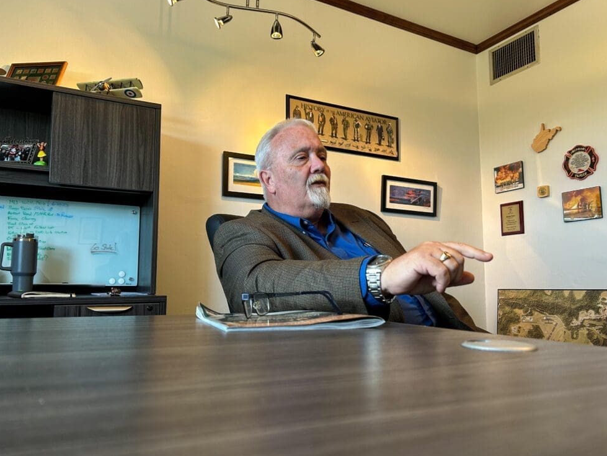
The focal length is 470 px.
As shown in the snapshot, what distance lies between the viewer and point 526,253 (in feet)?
11.4

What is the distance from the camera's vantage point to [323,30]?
3309 mm

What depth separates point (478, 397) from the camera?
0.28m

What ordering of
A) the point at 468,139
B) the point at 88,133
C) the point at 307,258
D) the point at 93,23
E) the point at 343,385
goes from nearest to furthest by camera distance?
1. the point at 343,385
2. the point at 307,258
3. the point at 88,133
4. the point at 93,23
5. the point at 468,139

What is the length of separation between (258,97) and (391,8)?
1.33 metres

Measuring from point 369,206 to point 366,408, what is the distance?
312cm

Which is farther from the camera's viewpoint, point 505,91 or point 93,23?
point 505,91

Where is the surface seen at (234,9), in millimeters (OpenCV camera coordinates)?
(-442, -1390, 2982)

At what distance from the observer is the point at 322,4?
3324 mm

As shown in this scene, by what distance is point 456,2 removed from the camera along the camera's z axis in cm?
340

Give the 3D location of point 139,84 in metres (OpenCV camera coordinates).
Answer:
(-0.83, -0.73, 2.38)

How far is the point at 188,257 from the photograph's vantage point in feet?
8.88

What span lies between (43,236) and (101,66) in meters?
0.98

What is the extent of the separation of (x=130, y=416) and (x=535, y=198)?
12.0 ft

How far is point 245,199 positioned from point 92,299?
3.87 ft

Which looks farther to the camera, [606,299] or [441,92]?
[441,92]

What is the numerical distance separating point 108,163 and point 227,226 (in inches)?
40.1

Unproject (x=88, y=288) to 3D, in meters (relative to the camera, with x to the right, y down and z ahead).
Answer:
(-1.12, 0.31, 2.43)

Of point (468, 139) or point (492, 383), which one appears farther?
point (468, 139)

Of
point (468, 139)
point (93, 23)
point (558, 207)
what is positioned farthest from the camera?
point (468, 139)

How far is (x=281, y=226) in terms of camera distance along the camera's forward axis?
1526mm

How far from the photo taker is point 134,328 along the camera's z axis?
686 mm

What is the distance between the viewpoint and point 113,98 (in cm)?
220
